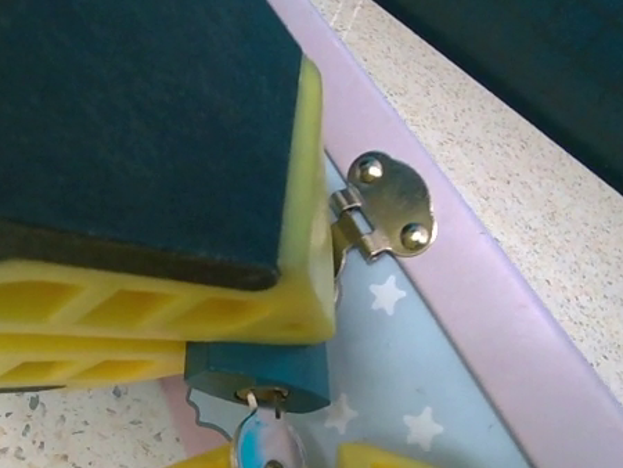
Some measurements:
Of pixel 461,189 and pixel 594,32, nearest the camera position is pixel 461,189.
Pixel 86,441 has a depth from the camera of 0.167 m.
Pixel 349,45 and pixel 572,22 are 0.188 m apart.
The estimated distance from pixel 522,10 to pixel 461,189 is 0.212 m.
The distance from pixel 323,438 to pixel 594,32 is 0.466 m.
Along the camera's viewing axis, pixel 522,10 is 0.479 m out.
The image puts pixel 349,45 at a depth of 0.437 m.
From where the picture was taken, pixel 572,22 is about 0.463 m away.
